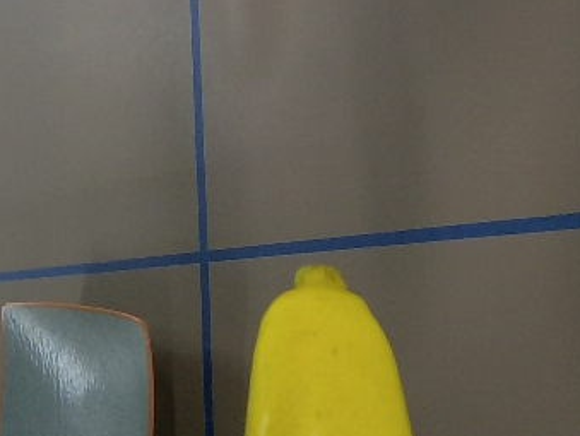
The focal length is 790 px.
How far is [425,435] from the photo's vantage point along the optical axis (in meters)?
0.576

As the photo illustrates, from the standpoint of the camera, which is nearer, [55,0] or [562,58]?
[562,58]

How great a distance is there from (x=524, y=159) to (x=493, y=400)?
0.536 ft

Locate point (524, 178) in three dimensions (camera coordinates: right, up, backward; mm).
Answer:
(158, 27, -536)

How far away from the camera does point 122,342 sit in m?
0.687

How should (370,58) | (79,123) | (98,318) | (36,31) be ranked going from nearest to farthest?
(370,58) → (98,318) → (79,123) → (36,31)

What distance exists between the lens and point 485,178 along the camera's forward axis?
21.74 inches

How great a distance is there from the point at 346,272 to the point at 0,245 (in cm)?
46.8

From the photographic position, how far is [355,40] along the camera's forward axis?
2.034ft

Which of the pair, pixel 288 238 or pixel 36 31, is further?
pixel 36 31

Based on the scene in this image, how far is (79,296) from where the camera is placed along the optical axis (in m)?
0.811

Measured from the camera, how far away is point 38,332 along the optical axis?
747mm

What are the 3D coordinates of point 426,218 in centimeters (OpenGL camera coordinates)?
(9.9, 0.0, -57.9)

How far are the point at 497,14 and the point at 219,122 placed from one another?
0.874ft

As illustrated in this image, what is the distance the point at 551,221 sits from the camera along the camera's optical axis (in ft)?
1.719

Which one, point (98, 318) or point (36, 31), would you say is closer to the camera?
point (98, 318)

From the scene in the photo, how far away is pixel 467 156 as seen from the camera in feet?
1.839

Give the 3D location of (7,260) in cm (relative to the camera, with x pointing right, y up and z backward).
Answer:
(-31.8, -4.8, -88.9)

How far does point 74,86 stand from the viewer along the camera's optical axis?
83.3cm

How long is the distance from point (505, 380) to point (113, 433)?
0.336 metres

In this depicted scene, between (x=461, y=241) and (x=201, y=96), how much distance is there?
28.7 centimetres

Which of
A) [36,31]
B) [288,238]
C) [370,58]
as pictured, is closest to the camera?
[370,58]

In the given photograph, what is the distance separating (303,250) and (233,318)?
0.094 metres
